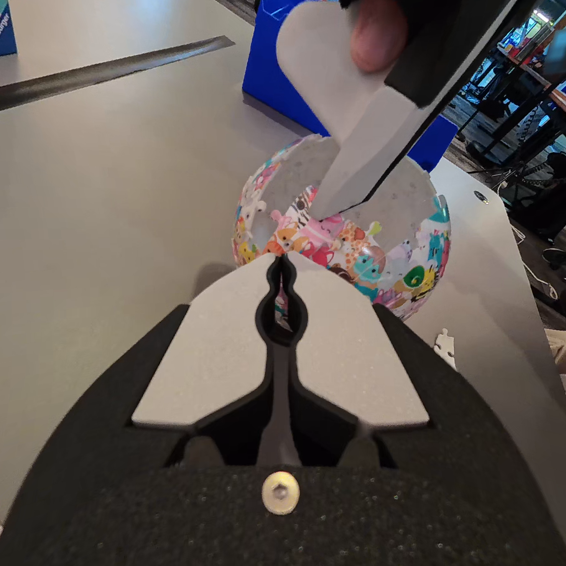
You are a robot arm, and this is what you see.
| farther one between the surface at (412, 116) and the surface at (506, 333) | the surface at (506, 333) |
| the surface at (353, 89) camera range | 10 cm |
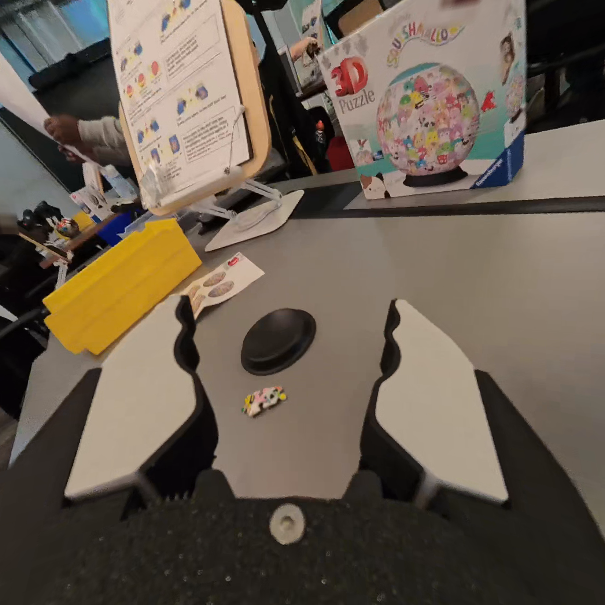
| farther one between the surface at (111, 321) and the surface at (148, 497) | the surface at (111, 321) |
| the surface at (506, 124) camera range | 31 cm |
